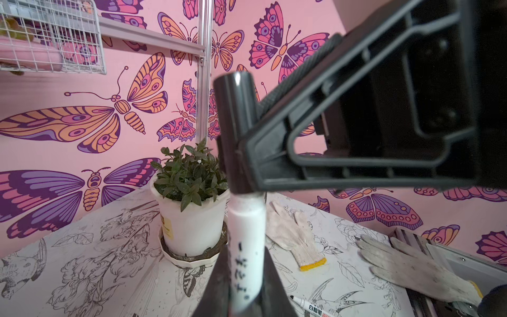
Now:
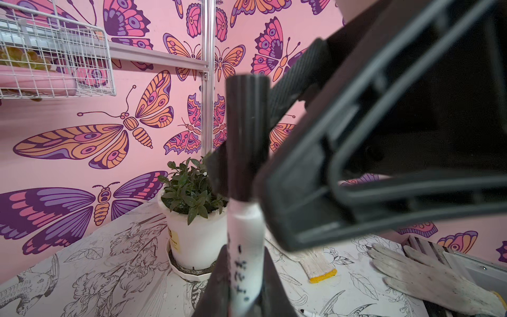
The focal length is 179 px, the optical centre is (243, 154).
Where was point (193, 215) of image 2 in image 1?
[186, 202]
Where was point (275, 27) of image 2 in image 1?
[275, 13]
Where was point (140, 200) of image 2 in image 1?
[132, 187]
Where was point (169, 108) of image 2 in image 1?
[163, 93]
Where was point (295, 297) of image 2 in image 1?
[286, 284]
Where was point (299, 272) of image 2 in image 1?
[289, 260]
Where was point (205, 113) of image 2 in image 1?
[200, 101]
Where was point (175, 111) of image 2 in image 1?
[169, 96]
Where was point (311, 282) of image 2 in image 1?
[301, 270]
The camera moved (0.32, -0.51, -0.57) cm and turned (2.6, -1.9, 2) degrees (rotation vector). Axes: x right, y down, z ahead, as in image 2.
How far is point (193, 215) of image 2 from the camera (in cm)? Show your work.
In image 1: (186, 202)
Lens distortion: small
Without the rotation = (186, 202) rotated by (-2.6, 1.9, -2) degrees = (194, 212)
Shift in y = 212 - 215 = -3 px, too small to triangulate
Depth ~ 28.3 cm
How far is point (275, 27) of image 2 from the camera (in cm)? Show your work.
In image 1: (275, 13)
Lens distortion: small, but non-square pixels can throw off triangulation
Depth ~ 53.6 cm
